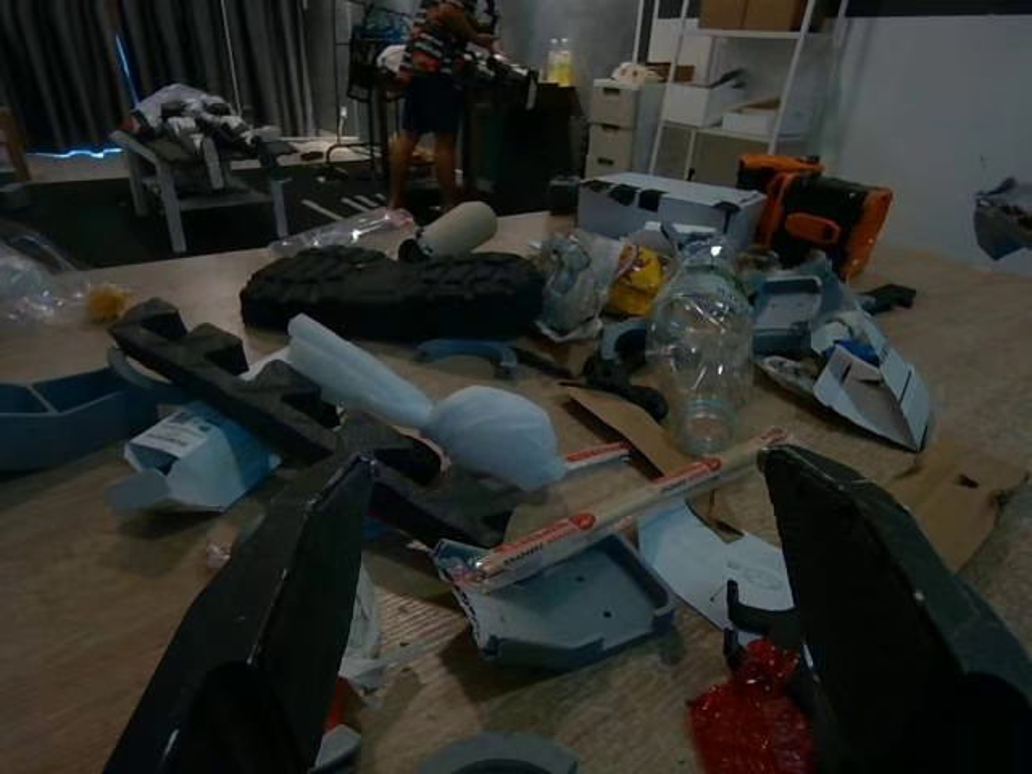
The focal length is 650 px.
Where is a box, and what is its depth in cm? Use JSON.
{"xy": [615, 208], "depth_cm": 66.5}
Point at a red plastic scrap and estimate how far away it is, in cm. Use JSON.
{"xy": [750, 729], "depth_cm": 19.5}
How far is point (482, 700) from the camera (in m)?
0.20
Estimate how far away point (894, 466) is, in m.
0.33
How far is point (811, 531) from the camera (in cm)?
9.0
